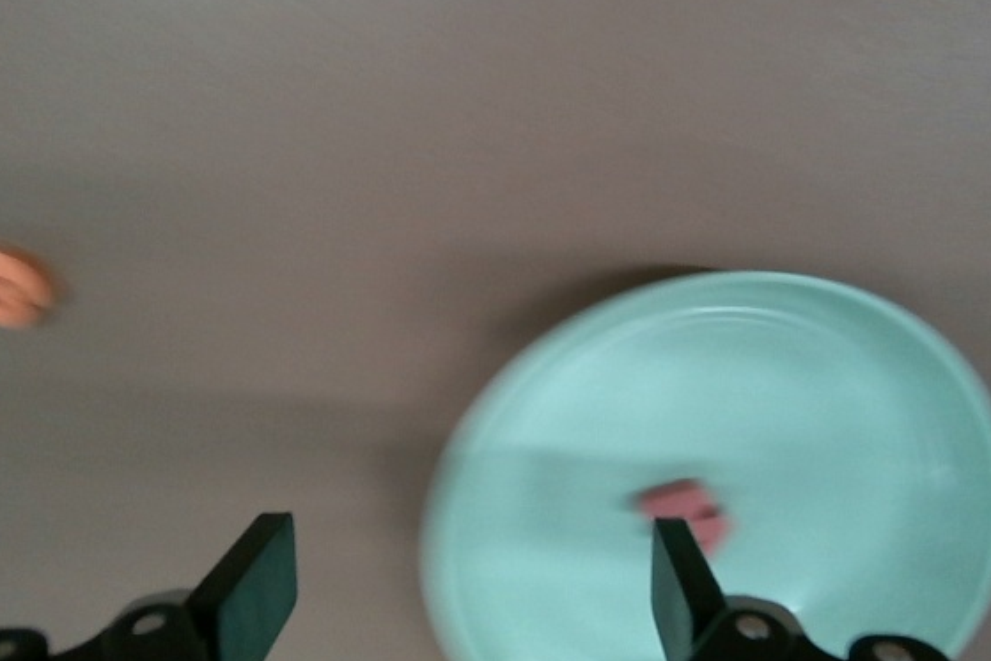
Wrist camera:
Along the approach direction, how far is the mint-green plate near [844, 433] past the fingertips? [cm] No need to be exact. Digits only.
8
Give me the side offset to the mint-green plate, measured from the fingertips. [cm] No need to be exact. Digits only. Use signs: + is right.
13
